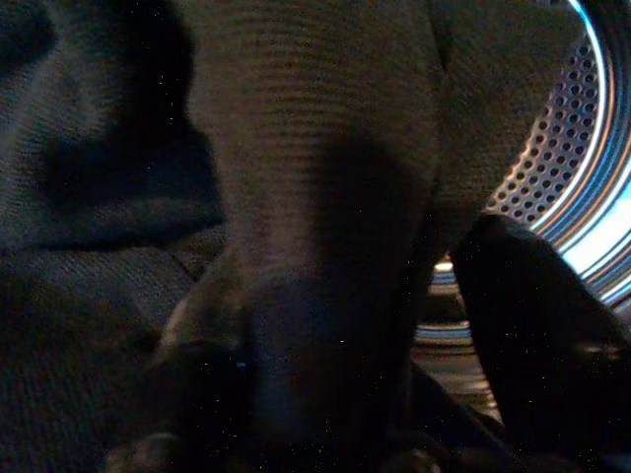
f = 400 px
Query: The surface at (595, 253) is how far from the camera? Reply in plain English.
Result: 407 mm or so.
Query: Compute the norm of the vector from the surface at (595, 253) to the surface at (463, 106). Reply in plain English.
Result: It comes to 440 mm.
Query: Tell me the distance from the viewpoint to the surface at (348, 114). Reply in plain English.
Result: I'd estimate 54 mm.
